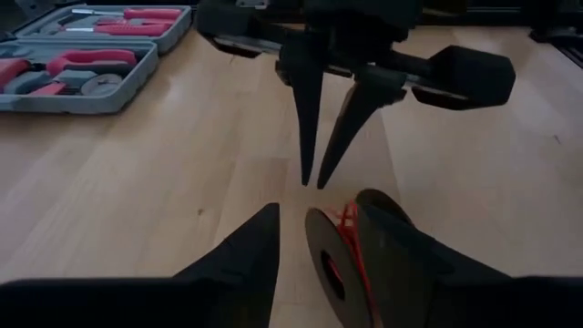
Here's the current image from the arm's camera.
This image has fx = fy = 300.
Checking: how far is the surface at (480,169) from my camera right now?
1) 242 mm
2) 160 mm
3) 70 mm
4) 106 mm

1) 242 mm

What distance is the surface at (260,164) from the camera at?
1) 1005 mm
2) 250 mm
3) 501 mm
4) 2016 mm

2) 250 mm

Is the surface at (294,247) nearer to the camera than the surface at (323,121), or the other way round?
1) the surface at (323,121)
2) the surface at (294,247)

2) the surface at (294,247)

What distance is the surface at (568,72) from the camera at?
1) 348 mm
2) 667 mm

1) 348 mm

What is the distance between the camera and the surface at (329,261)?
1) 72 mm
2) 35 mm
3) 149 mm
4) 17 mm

3) 149 mm

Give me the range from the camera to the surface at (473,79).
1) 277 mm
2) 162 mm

2) 162 mm

